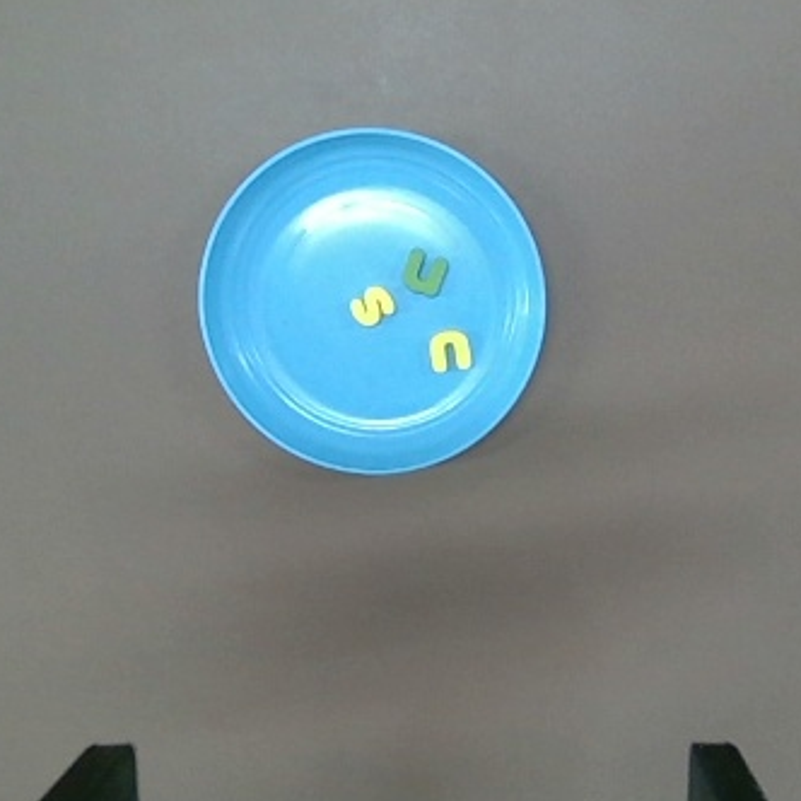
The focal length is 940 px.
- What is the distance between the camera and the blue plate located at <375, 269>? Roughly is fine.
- It's roughly 55 centimeters from the lens.
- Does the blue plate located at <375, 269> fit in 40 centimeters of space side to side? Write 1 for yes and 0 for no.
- 1
